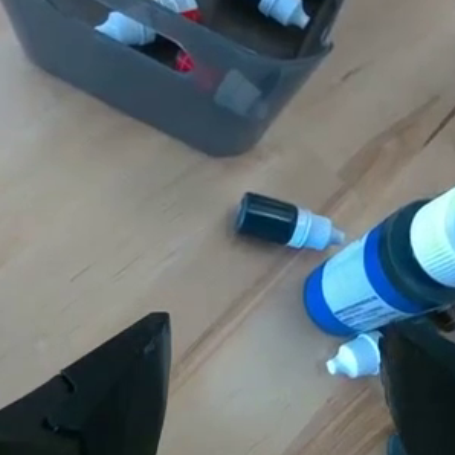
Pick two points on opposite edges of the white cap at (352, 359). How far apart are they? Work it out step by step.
True size ~ 1.6 cm
Edge pixels: (352, 377), (353, 339)
Size in the image = sqrt((353 - 352)**2 + (377 - 339)**2) = 38 px
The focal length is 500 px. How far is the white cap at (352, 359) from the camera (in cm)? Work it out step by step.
Distance = focal length * true size / size in the image = 500 * 1.6 / 38 = 21.1 cm
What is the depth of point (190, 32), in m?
0.161
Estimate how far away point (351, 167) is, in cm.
25.7
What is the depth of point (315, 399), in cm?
21.3
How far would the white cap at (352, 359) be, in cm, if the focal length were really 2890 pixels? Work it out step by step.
Distance = focal length * true size / size in the image = 2890 * 1.6 / 38 = 121.7 cm
